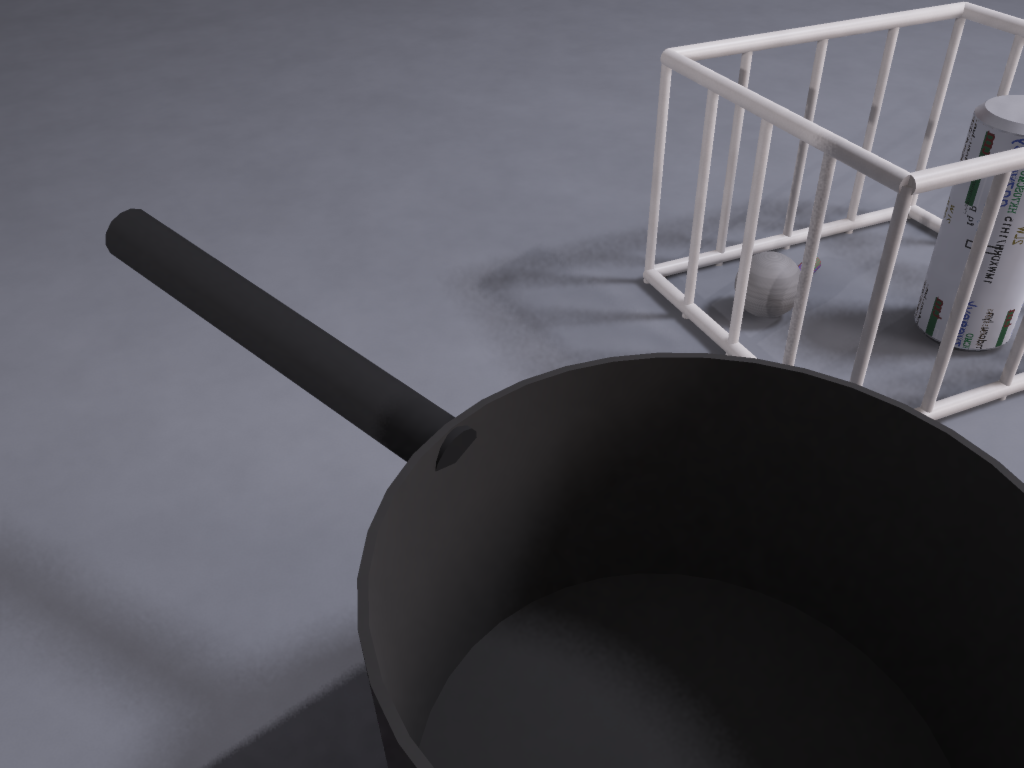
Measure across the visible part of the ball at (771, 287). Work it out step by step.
Actual size ≈ 3.9 cm
Edge pixels: (767, 317), (777, 252)
Size in pixels = √((777 - 767)² + (317 - 252)²) = 66 px
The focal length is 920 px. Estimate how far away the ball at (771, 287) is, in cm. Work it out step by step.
Distance = focal length · actual size / size in pixels = 920 · 3.9 / 66 = 54.4 cm
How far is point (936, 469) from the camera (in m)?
0.302
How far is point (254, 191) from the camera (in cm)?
71.8
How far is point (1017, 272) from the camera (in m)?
0.494
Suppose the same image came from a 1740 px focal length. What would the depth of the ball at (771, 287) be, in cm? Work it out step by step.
Distance = focal length · actual size / size in pixels = 1740 · 3.9 / 66 = 102.8 cm
